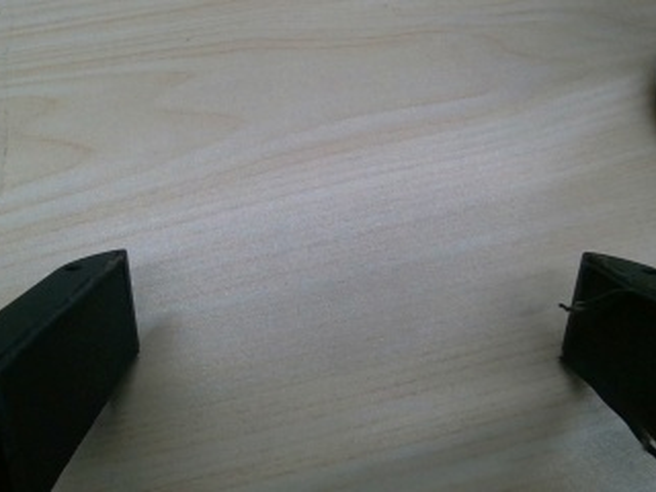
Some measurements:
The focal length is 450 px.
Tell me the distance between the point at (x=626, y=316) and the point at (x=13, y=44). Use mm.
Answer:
184
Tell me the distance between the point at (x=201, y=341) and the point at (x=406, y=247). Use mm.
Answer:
54
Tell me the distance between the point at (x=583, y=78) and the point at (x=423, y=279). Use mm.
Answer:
91
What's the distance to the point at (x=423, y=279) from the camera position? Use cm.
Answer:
10.9
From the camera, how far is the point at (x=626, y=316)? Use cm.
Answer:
7.6
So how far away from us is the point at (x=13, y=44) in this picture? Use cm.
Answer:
14.0
